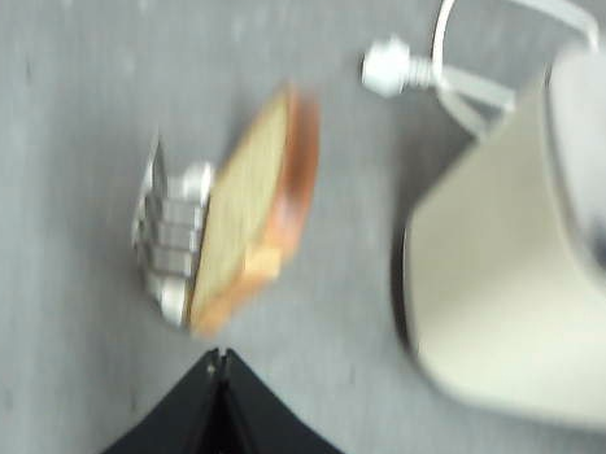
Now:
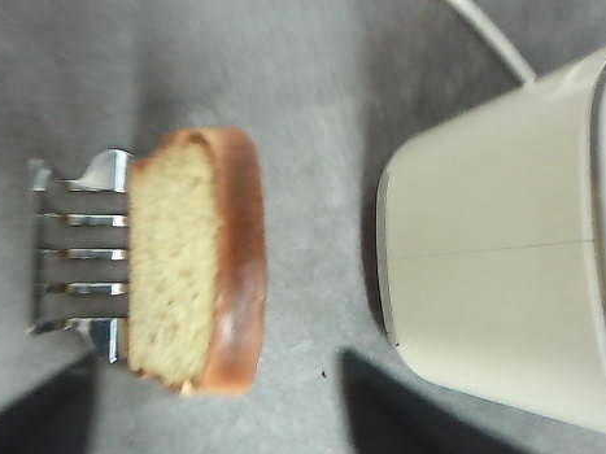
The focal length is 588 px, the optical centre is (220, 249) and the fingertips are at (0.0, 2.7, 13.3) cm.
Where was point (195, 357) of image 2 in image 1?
[256, 222]
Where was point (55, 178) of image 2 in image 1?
[161, 171]
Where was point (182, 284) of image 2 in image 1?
[251, 195]
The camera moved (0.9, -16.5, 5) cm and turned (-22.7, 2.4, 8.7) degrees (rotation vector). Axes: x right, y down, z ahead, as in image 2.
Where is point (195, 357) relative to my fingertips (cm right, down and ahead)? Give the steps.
Same point in image 1: (256, 222)
Lens distortion: small
Corrected for the turn = (256, 222) rotated by (22.7, -2.4, -8.7) degrees = (209, -32)
Disparity in y = -32 - 357 = -389 px
Pixels from centre = -32 - 249 = -281 px
Depth = (focal length · move down - pixels from centre · move ahead) / disparity = (588 · (-16.5) - (-281) · 5) / (-389) = (-9702 - (-1405)) / (-389) = -8297 / (-389) = 21.3 cm
Right of the camera = (x - centre x) · depth / focal length = (195 - 220) · 21.3 / 588 = -0.9 cm
Down from the camera = (y - centre y) · depth / focal length = (357 - 249) · 21.3 / 588 = 3.9 cm
From the fingertips = (right, down, depth) - fingertips = (-0.9, 3.9, 21.3) - (0.0, 2.7, 13.3) = (-0.9, 1.2, 8.0) cm
Would the fingertips close on that exact spot? no
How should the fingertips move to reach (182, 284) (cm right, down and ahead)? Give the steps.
Same point in image 1: (251, 195)
Lens distortion: small
Corrected for the turn = (251, 195) rotated by (22.7, -2.4, -8.7) degrees = (199, -65)
Disparity in y = -65 - 284 = -349 px
Pixels from centre = -65 - 249 = -314 px
Depth = (focal length · move down - pixels from centre · move ahead) / disparity = (588 · (-16.5) - (-314) · 5) / (-349) = (-9702 - (-1570)) / (-349) = -8132 / (-349) = 23.3 cm
Right of the camera = (x - centre x) · depth / focal length = (182 - 220) · 23.3 / 588 = -1.5 cm
Down from the camera = (y - centre y) · depth / focal length = (284 - 249) · 23.3 / 588 = 1.4 cm
From the fingertips = (right, down, depth) - fingertips = (-1.5, 1.4, 23.3) - (0.0, 2.7, 13.3) = (-1.5, -1.3, 10.0) cm
Would the fingertips close on that exact spot? no
